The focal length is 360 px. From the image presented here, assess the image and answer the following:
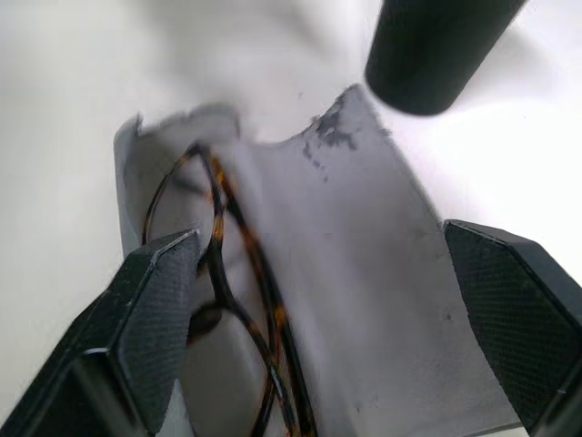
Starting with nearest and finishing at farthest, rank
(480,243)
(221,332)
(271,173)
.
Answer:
(480,243) < (221,332) < (271,173)

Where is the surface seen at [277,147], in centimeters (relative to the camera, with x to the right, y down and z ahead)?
(-0.5, -3.7, 18.8)

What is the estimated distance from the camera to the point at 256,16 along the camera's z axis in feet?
0.82

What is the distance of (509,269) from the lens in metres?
0.07

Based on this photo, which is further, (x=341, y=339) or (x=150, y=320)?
(x=341, y=339)

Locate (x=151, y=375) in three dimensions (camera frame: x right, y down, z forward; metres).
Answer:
(-0.026, 0.029, 0.067)

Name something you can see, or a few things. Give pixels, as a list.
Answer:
- glasses (222, 218)

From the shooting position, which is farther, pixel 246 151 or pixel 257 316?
pixel 246 151

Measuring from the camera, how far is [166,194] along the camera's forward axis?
0.541 ft

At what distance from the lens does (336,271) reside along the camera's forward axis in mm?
152

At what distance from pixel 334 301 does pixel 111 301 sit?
97 mm

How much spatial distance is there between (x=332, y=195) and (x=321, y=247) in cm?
2.8

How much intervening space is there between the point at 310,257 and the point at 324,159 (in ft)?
0.18

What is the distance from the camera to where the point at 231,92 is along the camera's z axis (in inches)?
8.23

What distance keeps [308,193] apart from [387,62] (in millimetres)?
86

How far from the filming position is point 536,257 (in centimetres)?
7.0

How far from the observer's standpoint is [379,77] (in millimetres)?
202

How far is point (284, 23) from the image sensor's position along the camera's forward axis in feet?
0.82
